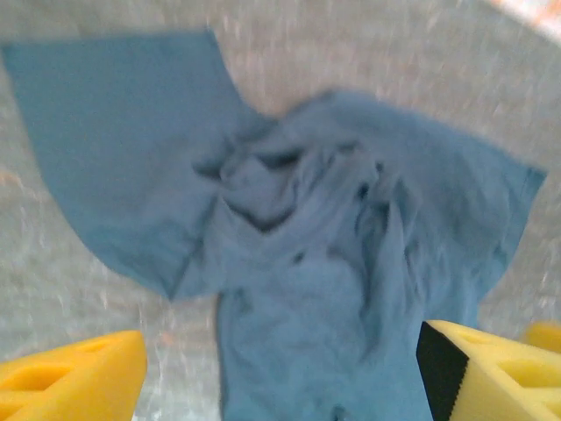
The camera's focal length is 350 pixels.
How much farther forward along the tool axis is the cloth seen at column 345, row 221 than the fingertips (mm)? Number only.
241
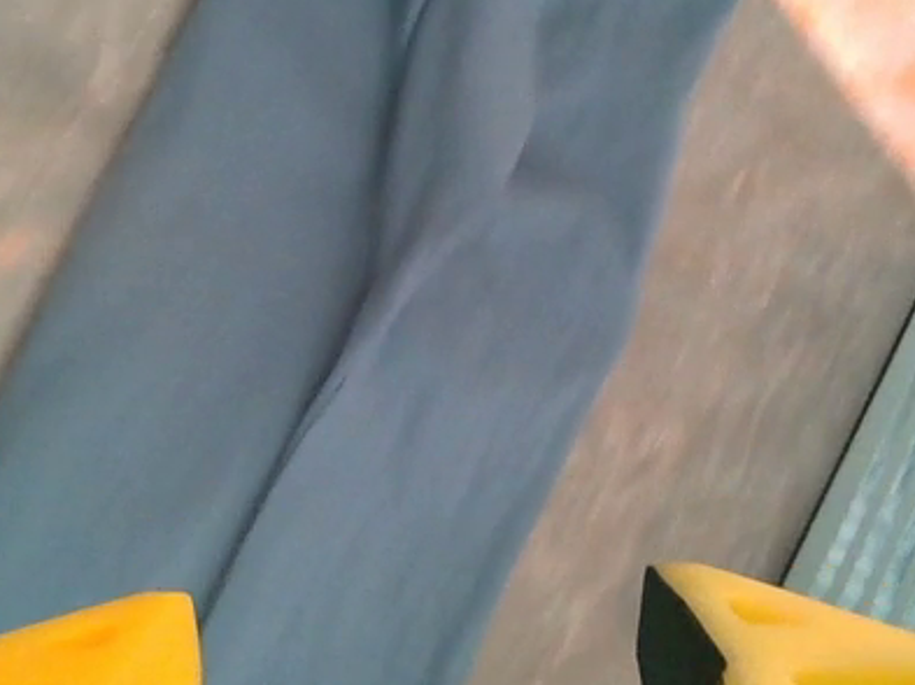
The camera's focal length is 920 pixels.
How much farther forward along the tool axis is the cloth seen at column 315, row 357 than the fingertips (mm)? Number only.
187
